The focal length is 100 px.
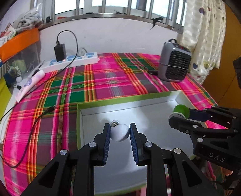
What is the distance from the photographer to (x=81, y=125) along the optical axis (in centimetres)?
15.0

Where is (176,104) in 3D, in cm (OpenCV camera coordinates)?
(14.6, 1.5, 22.3)

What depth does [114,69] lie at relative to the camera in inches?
12.48

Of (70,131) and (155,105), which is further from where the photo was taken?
(155,105)

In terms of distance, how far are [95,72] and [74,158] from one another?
10.90 inches

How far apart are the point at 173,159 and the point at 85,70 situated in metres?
0.329

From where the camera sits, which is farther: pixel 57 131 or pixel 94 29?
pixel 94 29

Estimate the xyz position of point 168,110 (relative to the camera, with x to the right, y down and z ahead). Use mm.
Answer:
(114, 28, 206)

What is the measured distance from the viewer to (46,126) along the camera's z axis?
0.149m

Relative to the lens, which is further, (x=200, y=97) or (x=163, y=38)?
(x=163, y=38)

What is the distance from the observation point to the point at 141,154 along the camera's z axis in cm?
6.7

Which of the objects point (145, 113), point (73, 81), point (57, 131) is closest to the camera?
point (57, 131)

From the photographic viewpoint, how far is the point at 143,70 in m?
0.338

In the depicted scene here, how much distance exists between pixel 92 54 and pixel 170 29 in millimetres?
554

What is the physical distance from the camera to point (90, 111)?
0.174 metres

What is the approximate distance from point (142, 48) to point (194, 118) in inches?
21.48

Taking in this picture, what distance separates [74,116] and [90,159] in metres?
0.134

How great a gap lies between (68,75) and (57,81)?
4.5 centimetres

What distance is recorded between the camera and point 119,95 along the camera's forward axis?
0.227 m

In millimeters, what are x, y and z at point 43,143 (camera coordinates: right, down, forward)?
(-145, 83, 122)

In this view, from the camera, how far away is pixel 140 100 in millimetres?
192

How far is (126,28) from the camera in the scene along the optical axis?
437 millimetres

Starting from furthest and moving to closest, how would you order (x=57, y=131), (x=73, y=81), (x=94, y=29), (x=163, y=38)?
(x=163, y=38), (x=94, y=29), (x=73, y=81), (x=57, y=131)
